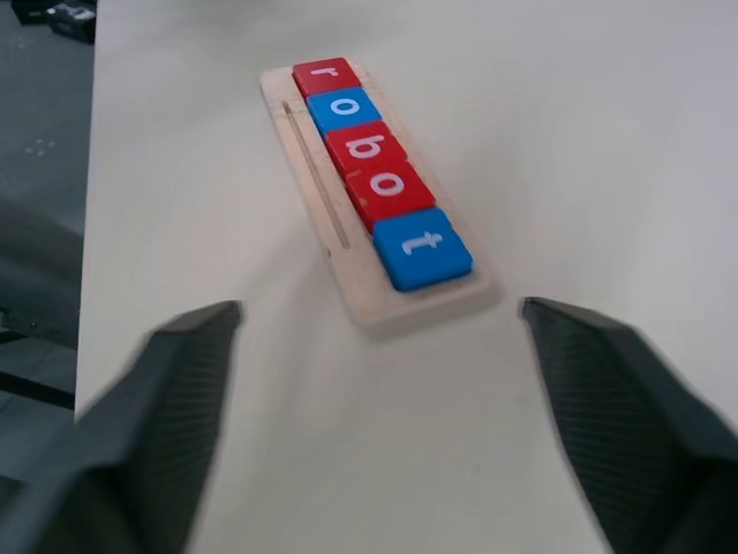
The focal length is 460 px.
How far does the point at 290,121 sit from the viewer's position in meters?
0.242

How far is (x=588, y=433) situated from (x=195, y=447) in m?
0.066

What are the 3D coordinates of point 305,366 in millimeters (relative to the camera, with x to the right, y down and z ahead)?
(-20, 31, 158)

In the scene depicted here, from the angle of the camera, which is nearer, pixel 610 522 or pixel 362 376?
pixel 610 522

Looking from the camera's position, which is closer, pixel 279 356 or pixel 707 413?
pixel 707 413

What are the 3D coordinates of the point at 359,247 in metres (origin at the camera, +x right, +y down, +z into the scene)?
(-0.002, -0.012, 0.189)

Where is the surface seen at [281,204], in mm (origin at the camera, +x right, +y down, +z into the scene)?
(-37, -33, 208)

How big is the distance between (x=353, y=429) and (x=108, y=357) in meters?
0.091

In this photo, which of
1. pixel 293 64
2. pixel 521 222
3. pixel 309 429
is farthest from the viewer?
pixel 293 64

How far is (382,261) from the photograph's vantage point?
0.185 m

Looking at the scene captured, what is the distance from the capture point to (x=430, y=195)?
0.203m

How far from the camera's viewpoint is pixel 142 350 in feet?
0.233

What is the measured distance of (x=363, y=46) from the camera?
0.286 m

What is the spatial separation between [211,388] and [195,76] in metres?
0.249

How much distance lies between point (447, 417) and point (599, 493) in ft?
0.248

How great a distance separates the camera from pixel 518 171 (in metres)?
0.218

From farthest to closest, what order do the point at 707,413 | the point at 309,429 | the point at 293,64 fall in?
the point at 293,64 > the point at 309,429 > the point at 707,413

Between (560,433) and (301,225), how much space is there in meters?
0.139

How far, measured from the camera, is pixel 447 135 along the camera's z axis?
234 millimetres

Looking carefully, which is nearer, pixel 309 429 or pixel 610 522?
pixel 610 522

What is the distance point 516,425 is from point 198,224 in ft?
0.497

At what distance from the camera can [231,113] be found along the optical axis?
0.252 meters

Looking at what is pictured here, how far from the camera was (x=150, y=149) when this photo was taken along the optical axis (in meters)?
0.233
